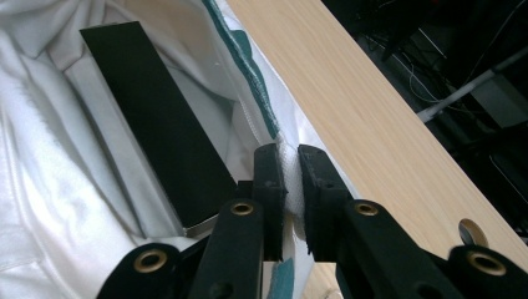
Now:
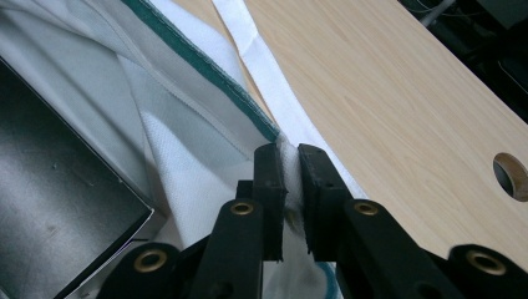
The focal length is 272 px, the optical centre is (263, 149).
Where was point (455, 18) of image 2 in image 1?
[460, 112]
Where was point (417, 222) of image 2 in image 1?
hidden
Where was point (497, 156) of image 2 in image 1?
[463, 220]
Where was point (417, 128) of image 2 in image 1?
[404, 187]
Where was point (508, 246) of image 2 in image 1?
hidden
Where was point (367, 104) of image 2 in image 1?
[371, 163]
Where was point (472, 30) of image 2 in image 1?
[475, 125]
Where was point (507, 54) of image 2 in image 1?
[498, 150]
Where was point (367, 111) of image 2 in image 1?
[370, 168]
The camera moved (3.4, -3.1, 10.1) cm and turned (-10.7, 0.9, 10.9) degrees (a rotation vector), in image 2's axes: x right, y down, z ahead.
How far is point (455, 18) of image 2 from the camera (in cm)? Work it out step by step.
Same point in image 1: (460, 112)
Lens distortion: small
Without the rotation = (460, 112) rotated by (10.7, -0.9, -10.9) degrees = (449, 21)
Shift in x = 449 - 455 = -6 px, too small to triangulate
Estimated depth ≈ 146.3 cm
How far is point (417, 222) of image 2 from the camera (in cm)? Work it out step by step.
Same point in image 1: hidden, so can't triangulate
Estimated depth ≈ 20.9 cm
